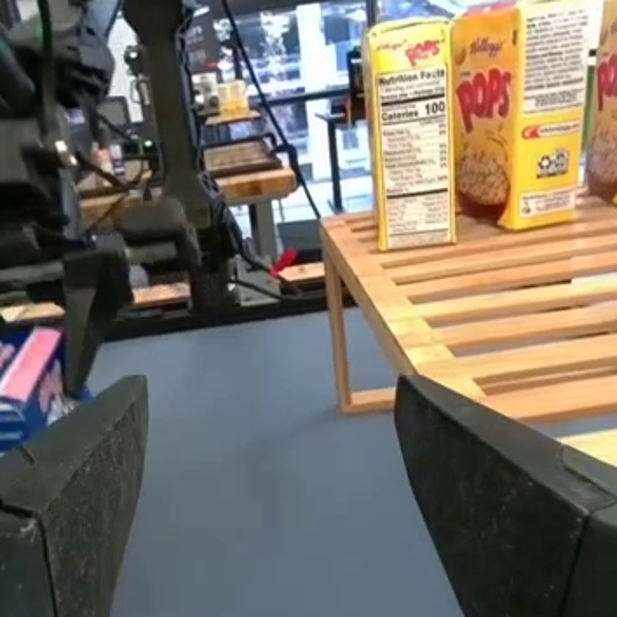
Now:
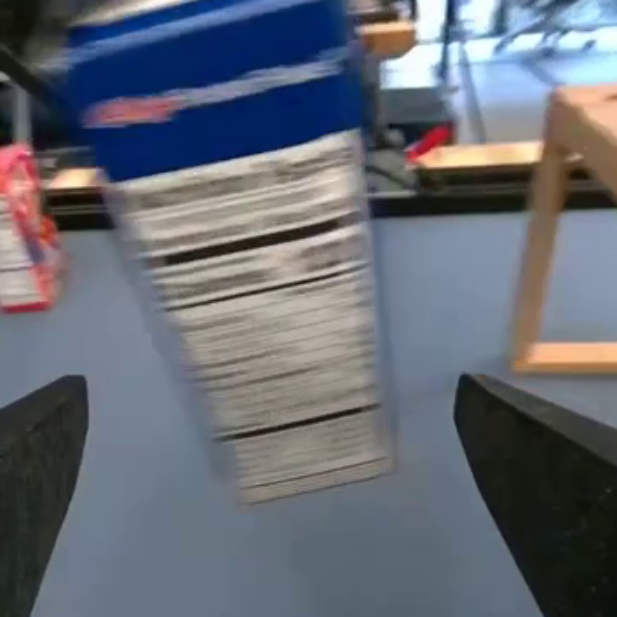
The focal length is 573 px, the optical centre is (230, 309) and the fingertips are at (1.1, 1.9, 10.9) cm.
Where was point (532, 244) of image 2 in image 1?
[333, 330]
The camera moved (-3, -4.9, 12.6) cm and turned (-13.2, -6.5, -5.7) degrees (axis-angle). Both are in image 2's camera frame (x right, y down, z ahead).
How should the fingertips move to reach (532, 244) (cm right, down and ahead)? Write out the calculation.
In image 1: (333, 330)
Lens distortion: small
Without the rotation = (333, 330) rotated by (13.2, 6.5, 5.7) degrees = (408, 209)
Parallax in x = 408 - 532 = -124 px
Pixels from centre = 408 - 230 = 178 px
Depth = (focal length · move right - pixels from centre · move ahead) / parallax = (573 · (-3) - 178 · 12.6) / (-124) = (-1719 - 2242.8) / (-124) = -3961.8 / (-124) = 32.0 cm
Right of the camera ≈ 17.1 cm
Down from the camera ≈ -3.6 cm
Offset = (right, down, depth) - fingertips = (17.1, -3.6, 32.0) - (1.1, 1.9, 10.9) = (16.0, -5.5, 21.1) cm
Would closing now pinch that exact spot? no
